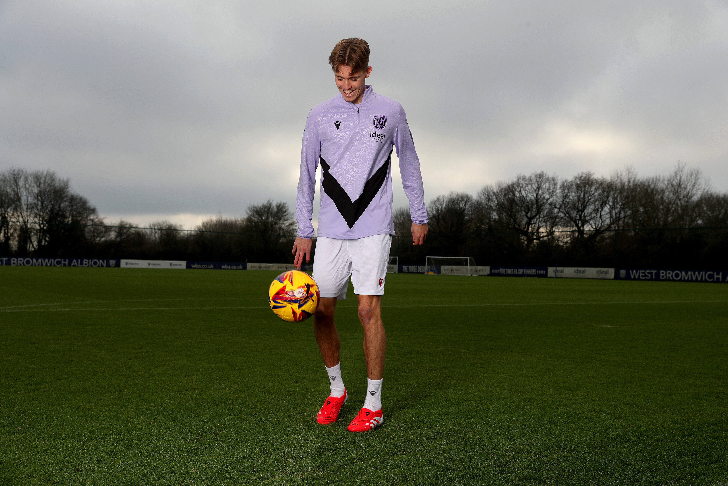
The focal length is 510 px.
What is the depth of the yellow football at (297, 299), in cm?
289.8
